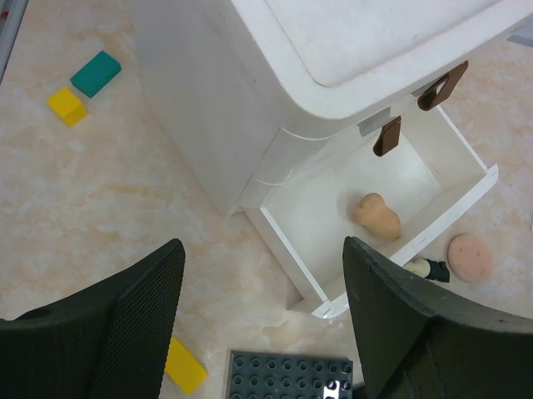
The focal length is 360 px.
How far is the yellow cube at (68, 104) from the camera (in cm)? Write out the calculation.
True size: about 2.6 cm
Endpoints: (57, 114), (78, 98)
Size in pixels = sqrt((78 - 57)^2 + (114 - 98)^2) = 26 px
Distance = focal length * true size / size in pixels = 360 * 2.6 / 26 = 36.0 cm
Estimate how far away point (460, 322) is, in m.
0.065
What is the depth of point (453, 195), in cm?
40.2
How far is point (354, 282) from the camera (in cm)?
13.0
